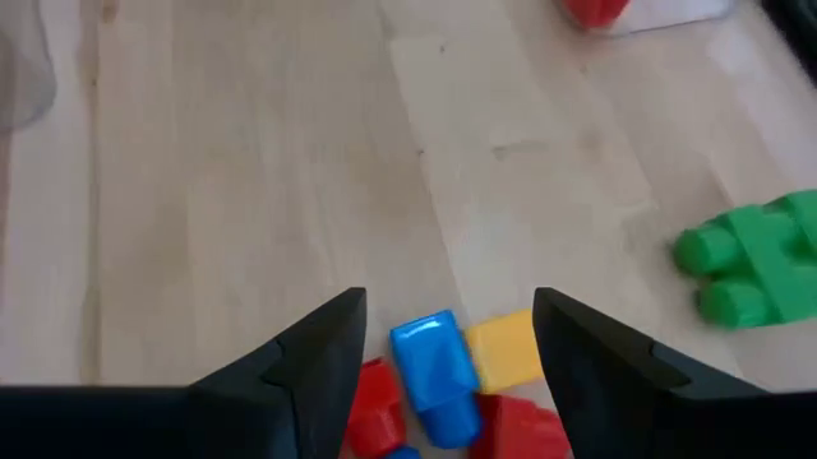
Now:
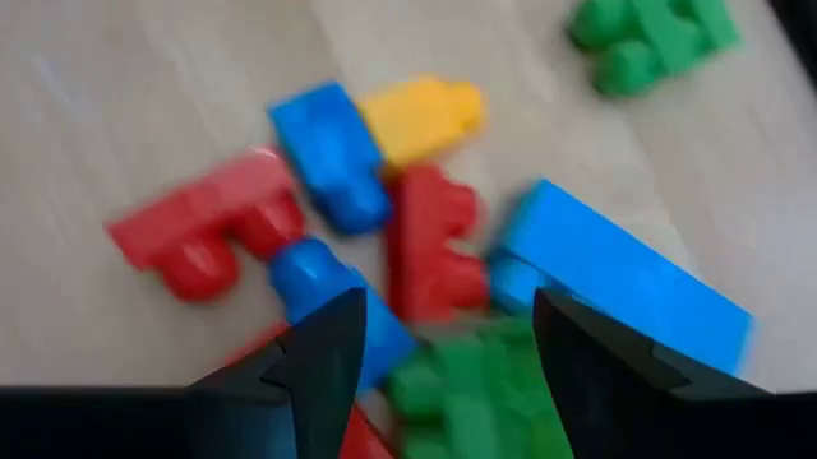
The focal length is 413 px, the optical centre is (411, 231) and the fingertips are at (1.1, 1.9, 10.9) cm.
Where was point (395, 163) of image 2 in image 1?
[491, 388]
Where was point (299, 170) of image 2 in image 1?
[407, 386]
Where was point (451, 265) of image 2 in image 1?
out of view
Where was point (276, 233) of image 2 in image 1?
[385, 442]
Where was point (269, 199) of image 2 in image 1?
[381, 410]
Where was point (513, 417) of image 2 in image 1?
out of view
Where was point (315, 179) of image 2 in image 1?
[420, 396]
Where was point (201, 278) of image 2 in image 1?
out of view
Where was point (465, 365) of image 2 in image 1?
out of view
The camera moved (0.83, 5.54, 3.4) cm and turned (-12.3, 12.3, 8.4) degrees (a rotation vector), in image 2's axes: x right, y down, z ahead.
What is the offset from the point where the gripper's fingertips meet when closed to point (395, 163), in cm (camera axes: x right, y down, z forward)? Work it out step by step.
Match in image 1: (491, 388)
Lens distortion: small
Without the rotation = (491, 388) rotated by (12.3, -12.3, -8.4) degrees = (414, 285)
Shift in y = 285 - 163 = 122 px
Pixels from centre = 285 - 231 = 54 px
Depth = (focal length * move down - pixels from centre * move ahead) / shift = (413 * 5.54 - 54 * 3.4) / 122 = (2288.02 - 183.6) / 122 = 2104.42 / 122 = 17.2 cm
Right of the camera = (x - centre x) * depth / focal length = (395 - 411) * 17.2 / 413 = -0.7 cm
Down from the camera = (y - centre y) * depth / focal length = (163 - 231) * 17.2 / 413 = -2.8 cm
Offset = (right, down, depth) - fingertips = (-0.7, -2.8, 17.2) - (1.1, 1.9, 10.9) = (-1.8, -4.7, 6.3) cm
Between the fingers? no
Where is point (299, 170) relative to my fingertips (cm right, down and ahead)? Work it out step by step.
Match in image 1: (407, 386)
Lens distortion: small
Without the rotation = (407, 386) rotated by (12.3, -12.3, -8.4) degrees = (335, 298)
Shift in y = 298 - 170 = 128 px
Pixels from centre = 298 - 231 = 67 px
Depth = (focal length * move down - pixels from centre * move ahead) / shift = (413 * 5.54 - 67 * 3.4) / 128 = (2288.02 - 227.8) / 128 = 2060.22 / 128 = 16.1 cm
Right of the camera = (x - centre x) * depth / focal length = (299 - 411) * 16.1 / 413 = -4.4 cm
Down from the camera = (y - centre y) * depth / focal length = (170 - 231) * 16.1 / 413 = -2.4 cm
Offset = (right, down, depth) - fingertips = (-4.4, -2.4, 16.1) - (1.1, 1.9, 10.9) = (-5.5, -4.3, 5.2) cm
Between the fingers? no
